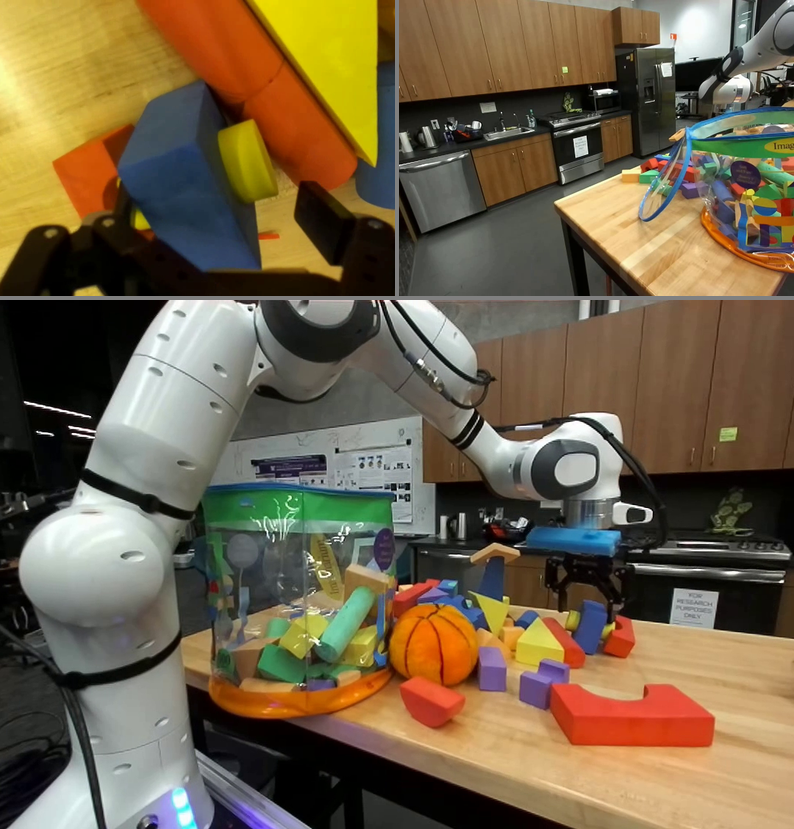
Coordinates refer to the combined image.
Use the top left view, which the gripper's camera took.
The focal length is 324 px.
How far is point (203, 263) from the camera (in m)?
0.153
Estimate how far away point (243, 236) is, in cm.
14.3
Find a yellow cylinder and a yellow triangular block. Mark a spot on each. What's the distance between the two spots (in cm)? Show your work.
Yellow cylinder: pixel (248, 161), depth ≈ 14.5 cm
Yellow triangular block: pixel (335, 58), depth ≈ 14.9 cm
Difference in the image plane ≈ 6.3 cm
Depth difference = 14.9 − 14.5 = 0.4 cm
Straight-line distance = √(difference in the image plane² + depth difference²) = √(6.3² + 0.4²) = 6.3 cm
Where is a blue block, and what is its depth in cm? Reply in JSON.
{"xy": [184, 190], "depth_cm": 13.4}
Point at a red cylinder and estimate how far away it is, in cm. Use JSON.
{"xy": [299, 136], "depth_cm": 16.9}
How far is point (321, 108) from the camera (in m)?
0.166
